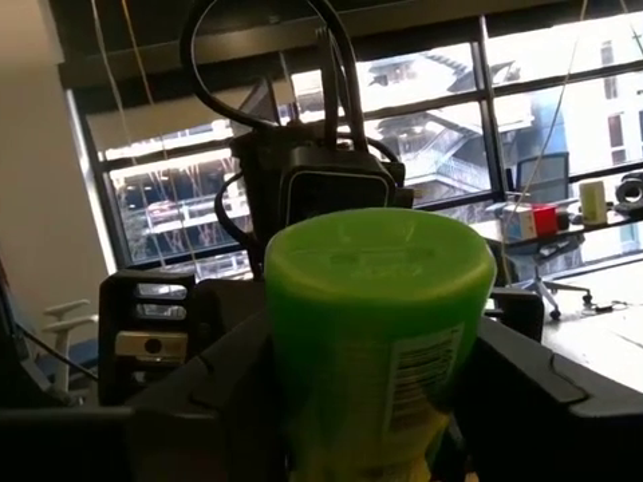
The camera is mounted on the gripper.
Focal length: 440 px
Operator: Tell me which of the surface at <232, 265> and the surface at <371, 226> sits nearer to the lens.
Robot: the surface at <371, 226>
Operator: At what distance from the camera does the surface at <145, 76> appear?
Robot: about 10.5 feet
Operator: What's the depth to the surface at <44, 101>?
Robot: about 9.6 feet
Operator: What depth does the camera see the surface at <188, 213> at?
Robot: about 11.3 feet
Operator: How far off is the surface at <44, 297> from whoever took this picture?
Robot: about 10.0 feet
